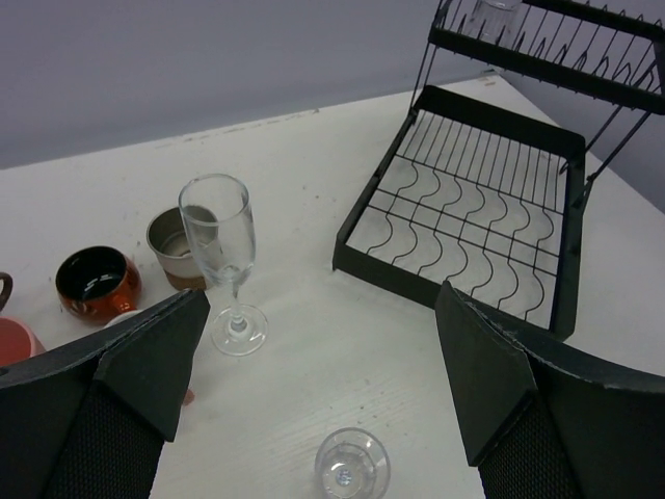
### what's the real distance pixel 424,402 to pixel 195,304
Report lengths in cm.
36.9 centimetres

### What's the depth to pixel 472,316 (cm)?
11.7 centimetres

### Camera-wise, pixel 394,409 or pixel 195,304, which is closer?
pixel 195,304

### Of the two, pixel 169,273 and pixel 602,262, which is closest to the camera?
pixel 169,273

